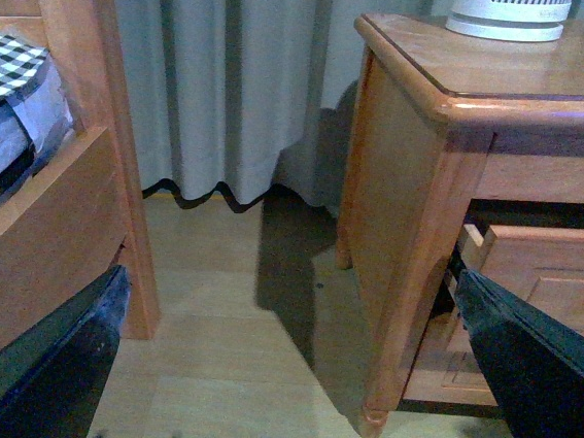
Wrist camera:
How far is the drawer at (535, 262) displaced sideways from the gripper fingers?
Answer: My estimate is 247 mm right.
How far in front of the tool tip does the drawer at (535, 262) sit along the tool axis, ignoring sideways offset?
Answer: About 213 mm, forward only.
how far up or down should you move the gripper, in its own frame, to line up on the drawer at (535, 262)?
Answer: It's 168 mm down.
